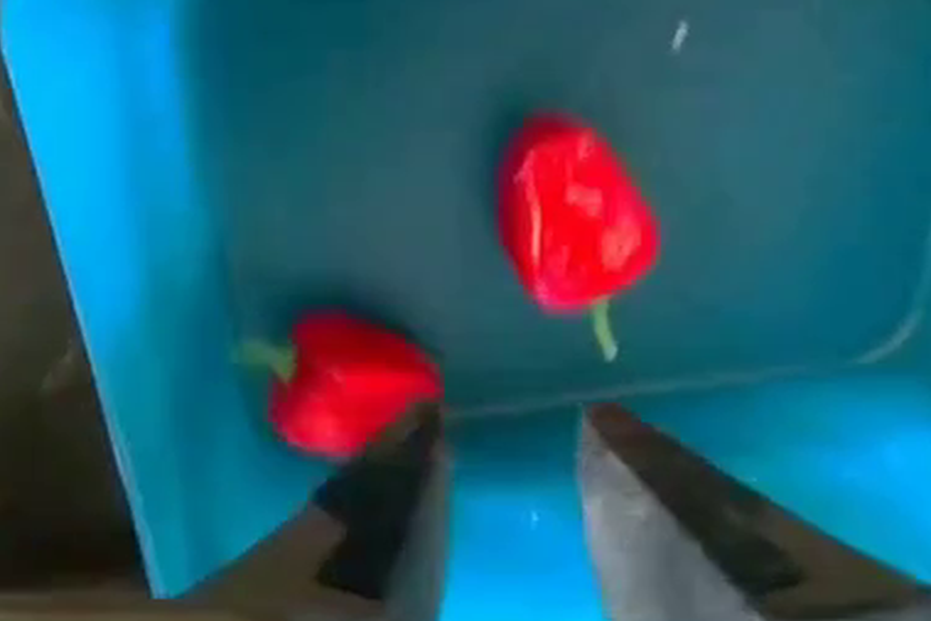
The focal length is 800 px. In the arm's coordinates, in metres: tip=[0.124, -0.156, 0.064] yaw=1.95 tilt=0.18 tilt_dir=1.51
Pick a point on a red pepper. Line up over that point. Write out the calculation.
Red pepper: at (578, 224)
Where the gripper would land: (442, 249)
Error right in the image: about 0.027 m
Error up in the image: about 0.009 m
Image right, in the arm's axes = (cos(yaw), sin(yaw)) = (cos(1.95), sin(1.95)) = (-0.370, 0.929)
Image up, in the arm's axes = (-sin(yaw), cos(yaw)) = (-0.929, -0.370)
Move = error right * image right + error up * image up = 0.027 * (-0.370, 0.929) + 0.009 * (-0.929, -0.370) = (-0.018, 0.022) m
New position = tip + move = (0.124, -0.156) + (-0.018, 0.022) = (0.106, -0.134) m
Length of the move = sqrt((-0.018)^2 + 0.022^2) = 0.028 m
Lined up already (within 0.02 m)? 0.028 >= 0.02, so no
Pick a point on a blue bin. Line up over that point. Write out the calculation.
Blue bin: at (883, 45)
Where the gripper would land: (442, 249)
Error right in the image: about 0.098 m
Error up in the image: about 0.042 m
Image right, in the arm's axes = (cos(yaw), sin(yaw)) = (cos(1.95), sin(1.95)) = (-0.370, 0.929)
Image up, in the arm's axes = (-sin(yaw), cos(yaw)) = (-0.929, -0.370)
Move = error right * image right + error up * image up = 0.098 * (-0.370, 0.929) + 0.042 * (-0.929, -0.370) = (-0.075, 0.076) m
New position = tip + move = (0.124, -0.156) + (-0.075, 0.076) = (0.049, -0.080) m
Length of the move = sqrt((-0.075)^2 + 0.076^2) = 0.107 m
Lined up already (within 0.02 m)? 0.107 >= 0.02, so no
